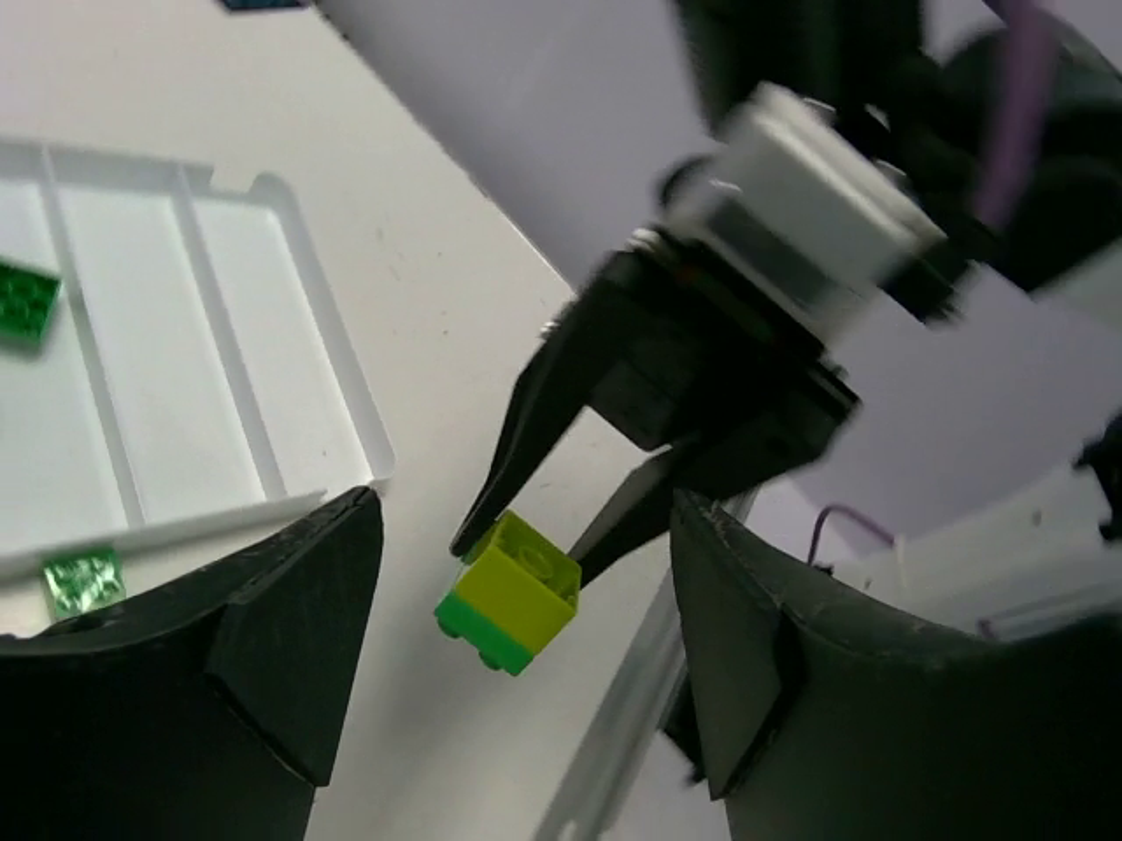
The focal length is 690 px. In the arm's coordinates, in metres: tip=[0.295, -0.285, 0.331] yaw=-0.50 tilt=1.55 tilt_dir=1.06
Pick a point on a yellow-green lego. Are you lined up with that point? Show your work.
Yellow-green lego: at (519, 582)
Where the gripper would land, going straight down: (185, 758)
Error right in the picture ≈ 0.030 m
Error up in the picture ≈ 0.007 m
Picture right, in the arm's axes = (cos(yaw), sin(yaw)) = (cos(-0.50), sin(-0.50)) = (0.878, -0.479)
Picture up, in the arm's axes = (-sin(yaw), cos(yaw)) = (0.479, 0.878)
Move = error right · picture right + error up · picture up = 0.030 · (0.878, -0.479) + 0.007 · (0.479, 0.878) = (0.030, -0.008) m
New position = tip + move = (0.295, -0.285) + (0.030, -0.008) = (0.325, -0.293) m
Distance to move = √(0.030² + (-0.008)²) = 0.031 m
Lined up (within 0.02 m)? 0.031 ≥ 0.02, so no
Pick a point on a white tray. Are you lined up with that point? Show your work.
White tray: at (193, 402)
Where the gripper would land, going straight down: (185, 758)
Error right in the picture ≈ -0.061 m
Error up in the picture ≈ 0.205 m
Picture right, in the arm's axes = (cos(yaw), sin(yaw)) = (cos(-0.50), sin(-0.50)) = (0.878, -0.479)
Picture up, in the arm's axes = (-sin(yaw), cos(yaw)) = (0.479, 0.878)
Move = error right · picture right + error up · picture up = -0.061 · (0.878, -0.479) + 0.205 · (0.479, 0.878) = (0.045, 0.209) m
New position = tip + move = (0.295, -0.285) + (0.045, 0.209) = (0.340, -0.076) m
Distance to move = √(0.045² + 0.209²) = 0.214 m
Lined up (within 0.02 m)? 0.214 ≥ 0.02, so no
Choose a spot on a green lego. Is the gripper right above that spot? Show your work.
Green lego: at (83, 582)
Where the gripper would land, going straight down: (185, 758)
Error right in the picture ≈ -0.076 m
Error up in the picture ≈ 0.070 m
Picture right, in the arm's axes = (cos(yaw), sin(yaw)) = (cos(-0.50), sin(-0.50)) = (0.878, -0.479)
Picture up, in the arm's axes = (-sin(yaw), cos(yaw)) = (0.479, 0.878)
Move = error right · picture right + error up · picture up = -0.076 · (0.878, -0.479) + 0.070 · (0.479, 0.878) = (-0.033, 0.098) m
New position = tip + move = (0.295, -0.285) + (-0.033, 0.098) = (0.262, -0.187) m
Distance to move = √((-0.033)² + 0.098²) = 0.103 m
Lined up (within 0.02 m)? 0.103 ≥ 0.02, so no
